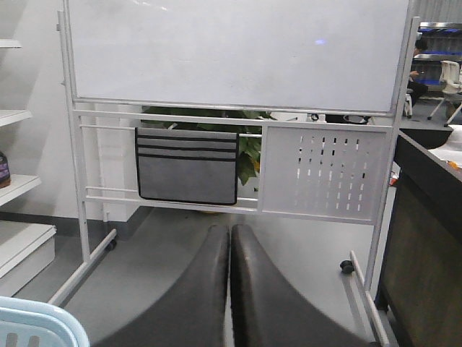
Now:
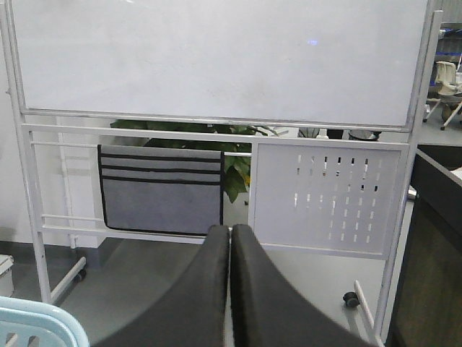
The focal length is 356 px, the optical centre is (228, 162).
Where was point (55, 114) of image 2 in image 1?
[101, 102]
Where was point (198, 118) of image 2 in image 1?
[218, 105]
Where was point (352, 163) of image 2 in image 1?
[345, 143]
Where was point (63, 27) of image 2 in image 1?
[110, 30]
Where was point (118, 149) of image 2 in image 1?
[152, 131]
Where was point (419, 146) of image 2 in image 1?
[401, 129]
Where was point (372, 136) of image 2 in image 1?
[363, 120]
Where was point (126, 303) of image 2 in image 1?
[153, 266]
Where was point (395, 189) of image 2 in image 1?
[381, 165]
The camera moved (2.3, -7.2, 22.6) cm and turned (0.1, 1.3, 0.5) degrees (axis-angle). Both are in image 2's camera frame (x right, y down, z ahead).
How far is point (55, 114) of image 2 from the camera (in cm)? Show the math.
In image 1: (101, 102)
Lens distortion: small
With the camera's turn undone = (101, 102) rotated by (-0.1, -1.3, -0.5) degrees = (91, 103)
Parallax in x = 91 - 55 = 36 px
Pixels from centre = 91 - 228 = -137 px
Depth = (focal length * move right - pixels from centre * move ahead) / parallax = (356 * 2.3 - (-137) * 22.6) / 36 = (818.8 - (-3096.2)) / 36 = 3915 / 36 = 108.8 cm
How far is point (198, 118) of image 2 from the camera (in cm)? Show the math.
In image 1: (218, 105)
Lens distortion: small
With the camera's turn undone = (218, 105) rotated by (-0.1, -1.3, -0.5) degrees = (209, 106)
Parallax in y = 106 - 118 = -12 px
Pixels from centre = 106 - 162 = -56 px
Depth = (focal length * move down - pixels from centre * move ahead) / parallax = (356 * (-7.2) - (-56) * 22.6) / (-12) = (-2563.2 - (-1265.6)) / (-12) = -1297.6 / (-12) = 108.1 cm
